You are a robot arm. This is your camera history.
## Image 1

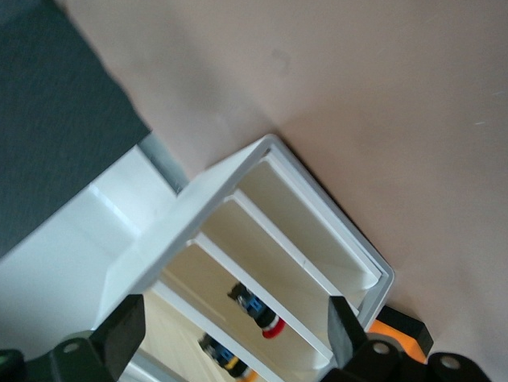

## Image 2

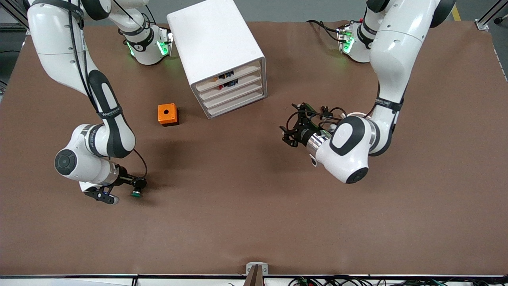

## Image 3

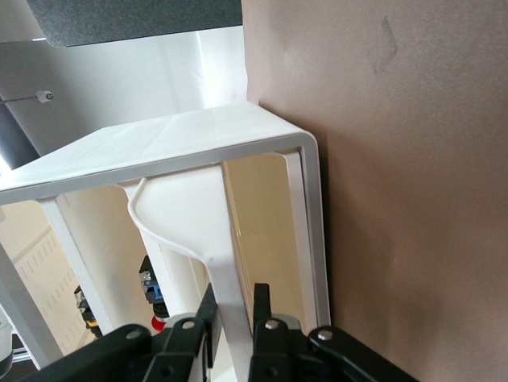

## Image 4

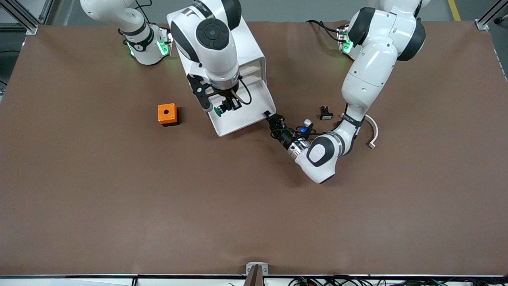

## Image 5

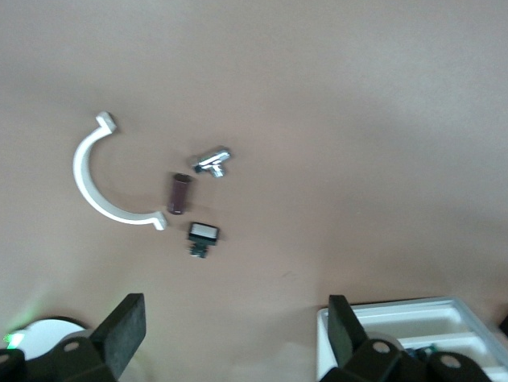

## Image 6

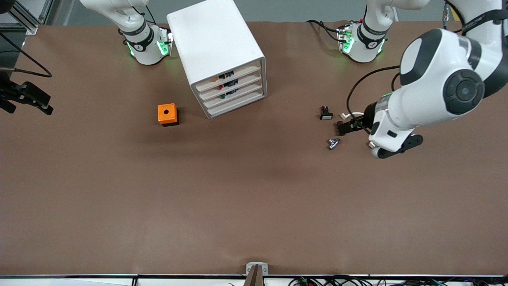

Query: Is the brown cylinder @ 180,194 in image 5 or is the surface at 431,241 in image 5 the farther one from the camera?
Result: the surface at 431,241 in image 5
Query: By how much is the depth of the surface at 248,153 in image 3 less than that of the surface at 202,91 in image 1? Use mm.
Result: 200 mm
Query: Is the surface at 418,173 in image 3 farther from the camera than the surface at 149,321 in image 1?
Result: no
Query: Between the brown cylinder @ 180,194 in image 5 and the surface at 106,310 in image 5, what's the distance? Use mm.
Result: 322 mm
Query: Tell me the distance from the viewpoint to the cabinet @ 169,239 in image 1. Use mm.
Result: 352 mm
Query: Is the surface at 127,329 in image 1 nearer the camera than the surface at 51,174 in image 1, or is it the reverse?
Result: the surface at 127,329 in image 1
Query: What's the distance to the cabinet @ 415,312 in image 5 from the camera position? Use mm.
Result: 610 mm
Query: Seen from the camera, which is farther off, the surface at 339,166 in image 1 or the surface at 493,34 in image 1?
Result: the surface at 339,166 in image 1
